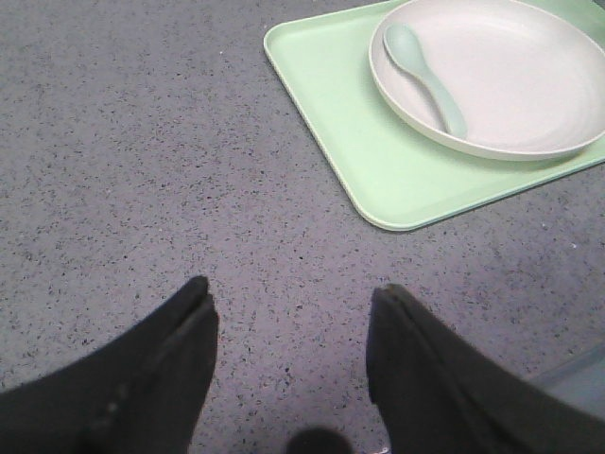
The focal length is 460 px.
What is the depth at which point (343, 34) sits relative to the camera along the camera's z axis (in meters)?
0.490

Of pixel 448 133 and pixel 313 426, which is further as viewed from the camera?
pixel 448 133

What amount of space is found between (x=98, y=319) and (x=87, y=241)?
63 mm

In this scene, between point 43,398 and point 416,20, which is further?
point 416,20

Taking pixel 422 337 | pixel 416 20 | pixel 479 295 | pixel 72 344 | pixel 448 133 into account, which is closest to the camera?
pixel 422 337

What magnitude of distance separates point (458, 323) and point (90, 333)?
9.38 inches

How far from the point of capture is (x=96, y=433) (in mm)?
61

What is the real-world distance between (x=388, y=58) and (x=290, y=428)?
347 mm

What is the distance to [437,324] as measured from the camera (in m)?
0.093

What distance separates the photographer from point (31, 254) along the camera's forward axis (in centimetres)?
32.8

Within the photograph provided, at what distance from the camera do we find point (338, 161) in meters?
0.384

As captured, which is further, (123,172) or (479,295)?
(123,172)

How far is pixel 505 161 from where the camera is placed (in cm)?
38.9

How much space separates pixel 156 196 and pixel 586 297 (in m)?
0.320

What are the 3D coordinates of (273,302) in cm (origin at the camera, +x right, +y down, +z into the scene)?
(-2.0, 6.5, 31.2)

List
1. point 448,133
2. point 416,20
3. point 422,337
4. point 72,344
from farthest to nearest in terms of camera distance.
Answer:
1. point 416,20
2. point 448,133
3. point 72,344
4. point 422,337

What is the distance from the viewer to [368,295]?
31.7 cm

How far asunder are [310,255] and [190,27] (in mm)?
300

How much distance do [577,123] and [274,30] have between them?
0.298m

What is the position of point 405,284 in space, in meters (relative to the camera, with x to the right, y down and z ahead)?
(0.071, 0.054, 0.323)

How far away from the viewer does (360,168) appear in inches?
15.02

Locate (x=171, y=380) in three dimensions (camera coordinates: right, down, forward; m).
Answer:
(-0.024, 0.031, 0.084)

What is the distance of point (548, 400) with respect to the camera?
70 mm
